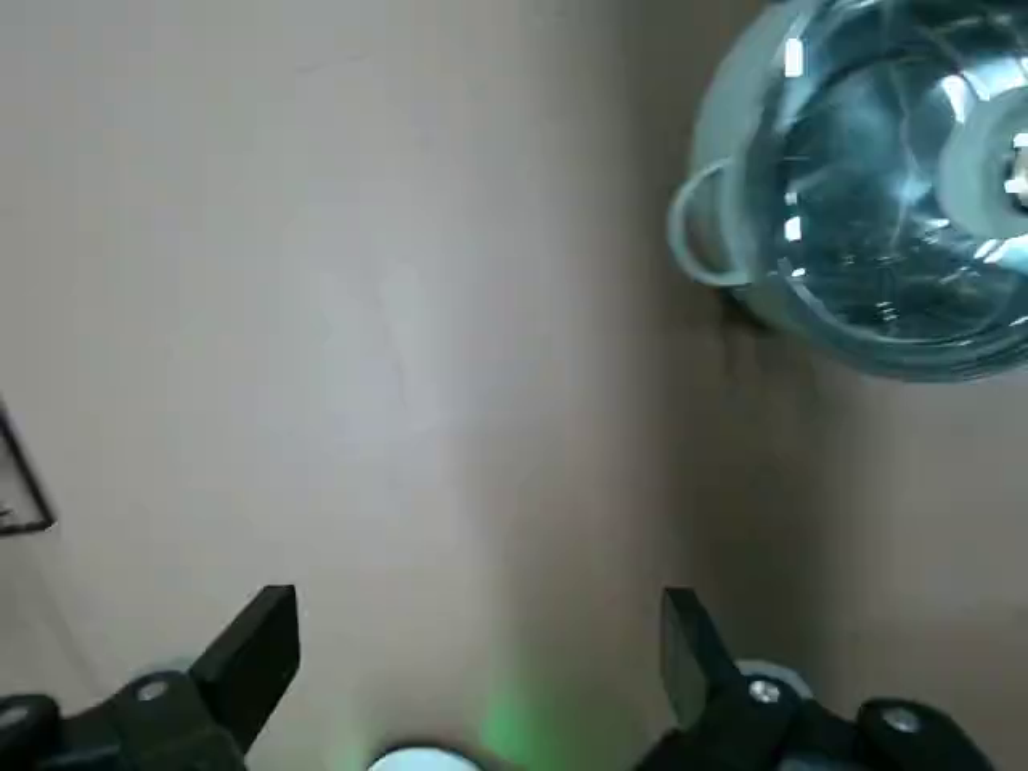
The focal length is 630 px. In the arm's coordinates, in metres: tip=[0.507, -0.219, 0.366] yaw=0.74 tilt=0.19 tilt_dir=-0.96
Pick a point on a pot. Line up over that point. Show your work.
Pot: at (869, 193)
Going straight down, the gripper lands at: (525, 315)
Error right in the picture ≈ 0.201 m
Error up in the picture ≈ 0.095 m
Picture right, in the arm's axes = (cos(yaw), sin(yaw)) = (cos(0.74), sin(0.74)) = (0.738, 0.674)
Picture up, in the arm's axes = (-sin(yaw), cos(yaw)) = (-0.674, 0.738)
Move = error right × picture right + error up × picture up = 0.201 × (0.738, 0.674) + 0.095 × (-0.674, 0.738) = (0.084, 0.206) m
New position = tip + move = (0.507, -0.219) + (0.084, 0.206) = (0.591, -0.013) m
Distance to move = √(0.084² + 0.206²) = 0.222 m
Lined up already (within 0.02 m)? 0.222 ≥ 0.02, so no
